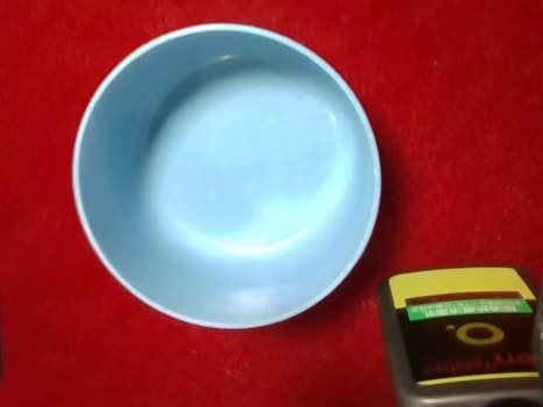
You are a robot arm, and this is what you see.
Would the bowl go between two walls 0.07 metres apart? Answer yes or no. no
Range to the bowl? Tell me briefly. The bowl sits about 0.303 metres away.
